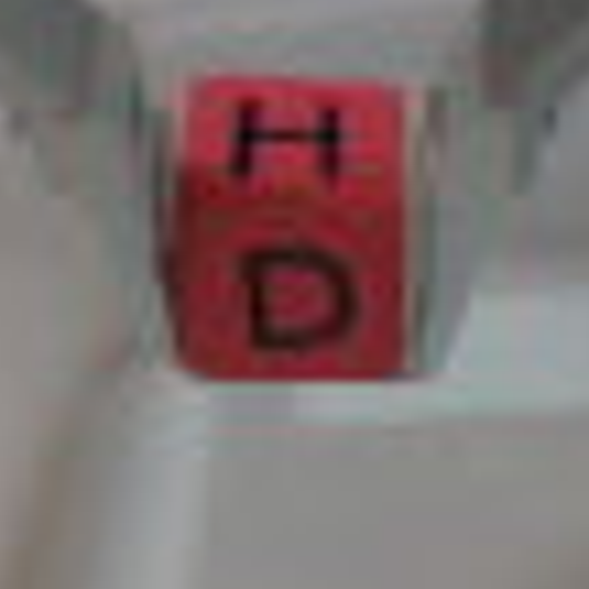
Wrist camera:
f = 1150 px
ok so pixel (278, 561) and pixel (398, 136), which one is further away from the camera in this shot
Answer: pixel (278, 561)
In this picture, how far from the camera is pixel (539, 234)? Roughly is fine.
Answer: 32 cm
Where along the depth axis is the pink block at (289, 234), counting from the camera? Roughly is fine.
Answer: 16 cm
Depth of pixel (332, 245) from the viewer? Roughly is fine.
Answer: 16 cm
